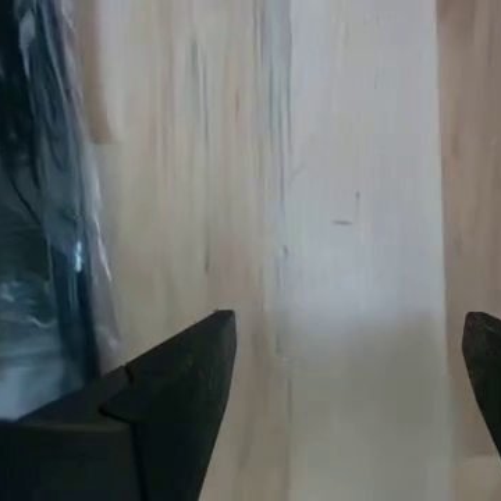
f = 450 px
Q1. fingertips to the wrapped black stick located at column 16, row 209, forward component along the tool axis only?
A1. 1.4 centimeters.

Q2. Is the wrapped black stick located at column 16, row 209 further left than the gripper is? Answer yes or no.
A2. Yes.

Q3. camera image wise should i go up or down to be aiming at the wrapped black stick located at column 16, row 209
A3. Up.

